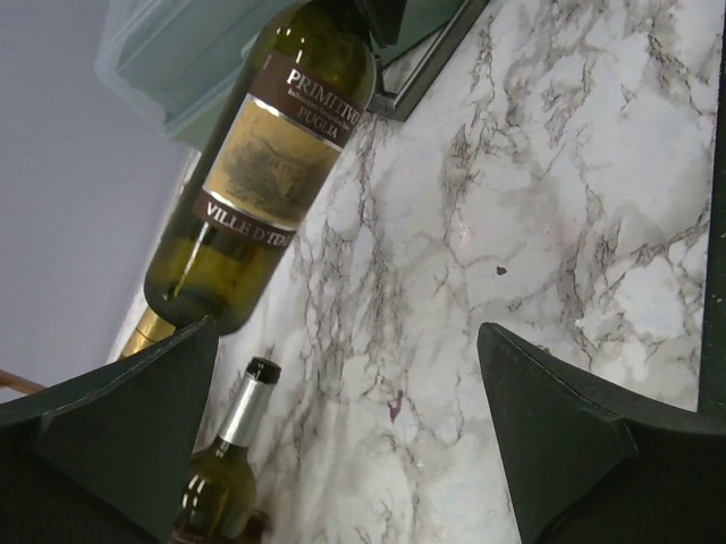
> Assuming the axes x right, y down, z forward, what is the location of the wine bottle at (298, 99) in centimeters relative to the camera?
-3.6, -9.5, 23.7
